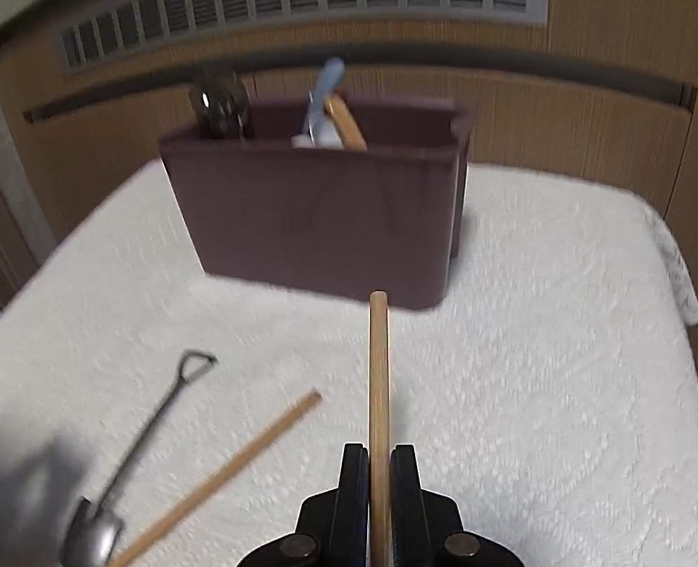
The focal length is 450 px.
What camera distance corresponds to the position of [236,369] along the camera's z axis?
243 mm

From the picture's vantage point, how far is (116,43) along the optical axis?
0.431 meters

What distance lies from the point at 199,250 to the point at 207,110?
0.321 feet

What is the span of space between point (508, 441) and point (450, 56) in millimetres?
333

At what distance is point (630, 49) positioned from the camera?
293 millimetres

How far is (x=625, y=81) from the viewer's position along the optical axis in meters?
0.318

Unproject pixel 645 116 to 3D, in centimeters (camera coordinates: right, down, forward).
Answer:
(26.4, -16.3, 32.3)

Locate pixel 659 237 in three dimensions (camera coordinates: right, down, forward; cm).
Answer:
(29.7, -5.4, 35.5)

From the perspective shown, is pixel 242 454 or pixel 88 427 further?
pixel 88 427

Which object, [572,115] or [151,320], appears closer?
[151,320]

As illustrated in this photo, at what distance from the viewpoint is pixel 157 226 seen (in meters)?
0.381

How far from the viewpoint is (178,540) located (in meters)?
0.167

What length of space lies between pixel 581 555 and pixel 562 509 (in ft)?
0.078

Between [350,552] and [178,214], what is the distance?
0.374 m

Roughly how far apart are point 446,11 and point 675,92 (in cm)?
21.9

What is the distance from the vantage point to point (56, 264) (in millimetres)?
363

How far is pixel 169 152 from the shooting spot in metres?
0.247

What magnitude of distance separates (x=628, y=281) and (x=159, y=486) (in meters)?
0.316

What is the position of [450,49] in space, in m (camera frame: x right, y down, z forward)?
(0.087, -0.215, 0.359)

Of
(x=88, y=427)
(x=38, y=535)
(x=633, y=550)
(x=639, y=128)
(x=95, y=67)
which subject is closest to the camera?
(x=633, y=550)

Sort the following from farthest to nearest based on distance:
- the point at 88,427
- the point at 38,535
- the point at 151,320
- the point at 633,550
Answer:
the point at 151,320
the point at 88,427
the point at 38,535
the point at 633,550

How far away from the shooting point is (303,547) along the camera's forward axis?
75 mm

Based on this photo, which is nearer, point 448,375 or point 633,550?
point 633,550
